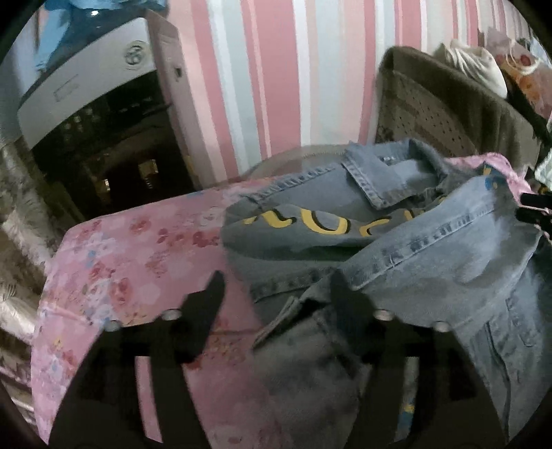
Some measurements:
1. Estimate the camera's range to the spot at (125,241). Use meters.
~0.218 meters
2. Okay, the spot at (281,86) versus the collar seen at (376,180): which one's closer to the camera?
the collar seen at (376,180)
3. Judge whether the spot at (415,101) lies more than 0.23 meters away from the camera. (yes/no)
yes
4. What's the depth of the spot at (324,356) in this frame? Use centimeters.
~8.3 centimeters
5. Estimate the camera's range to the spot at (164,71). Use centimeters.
~25.2 centimeters
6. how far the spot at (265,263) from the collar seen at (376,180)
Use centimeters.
~15.8 centimeters
